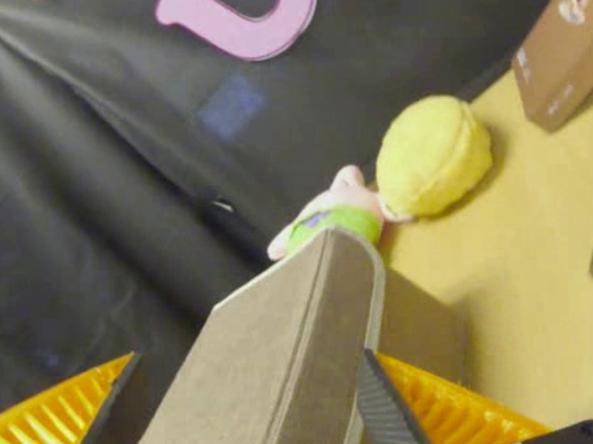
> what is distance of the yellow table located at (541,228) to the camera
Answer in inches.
15.2 inches
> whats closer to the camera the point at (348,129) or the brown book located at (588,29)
The brown book located at (588,29)
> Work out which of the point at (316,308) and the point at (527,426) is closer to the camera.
The point at (527,426)
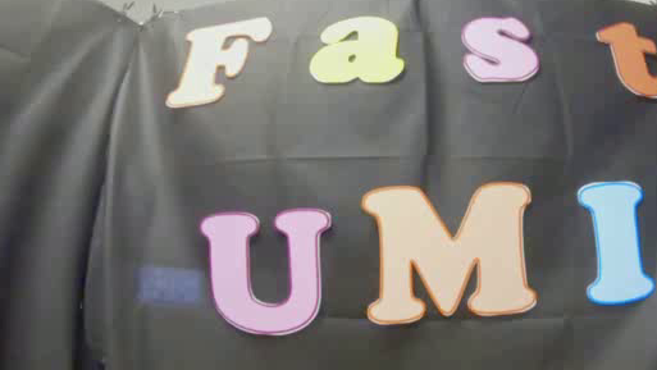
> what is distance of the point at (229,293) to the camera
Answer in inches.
36.6 inches
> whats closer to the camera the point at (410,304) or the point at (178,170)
The point at (410,304)
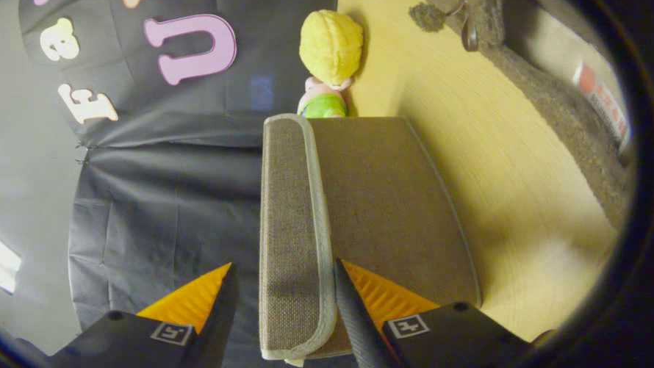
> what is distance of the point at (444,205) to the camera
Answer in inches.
8.7 inches
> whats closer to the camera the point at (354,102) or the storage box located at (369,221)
The storage box located at (369,221)
